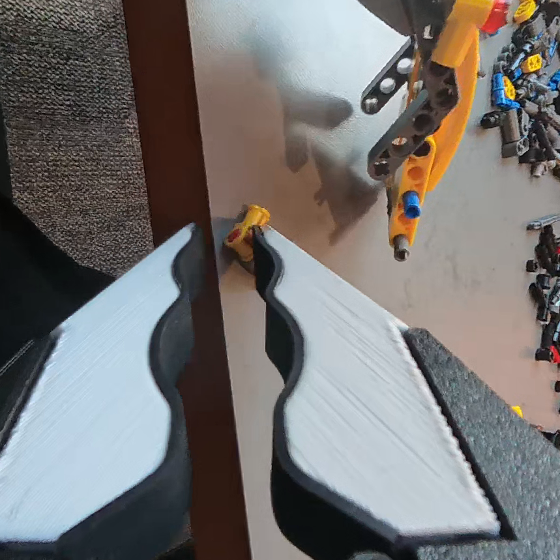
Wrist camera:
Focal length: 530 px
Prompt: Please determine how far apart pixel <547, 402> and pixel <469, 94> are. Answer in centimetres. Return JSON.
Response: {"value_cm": 25.0}

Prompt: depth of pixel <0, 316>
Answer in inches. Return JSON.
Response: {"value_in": 7.9}

